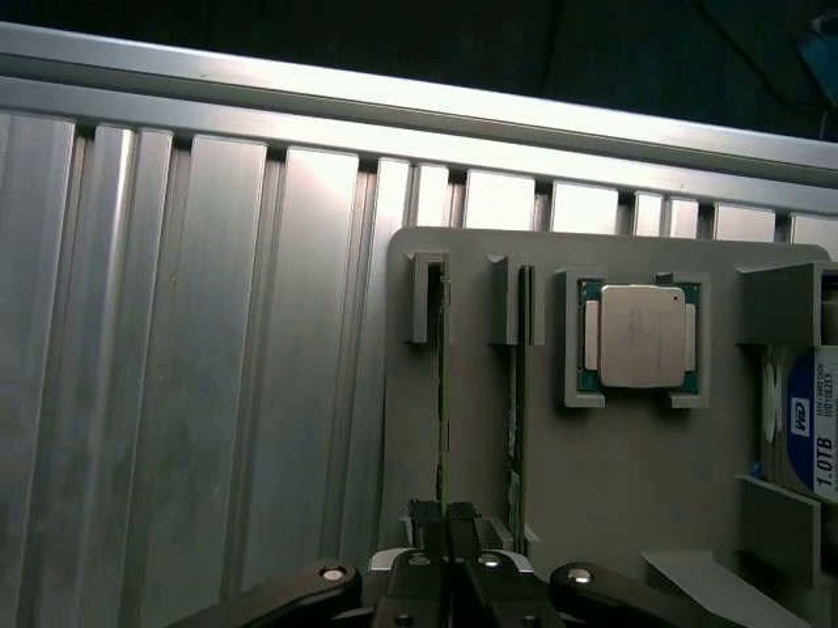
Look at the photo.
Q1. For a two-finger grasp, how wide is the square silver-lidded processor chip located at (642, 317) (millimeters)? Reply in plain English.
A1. 37mm or so.

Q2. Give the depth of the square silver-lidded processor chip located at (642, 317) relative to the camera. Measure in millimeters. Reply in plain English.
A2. 214mm.

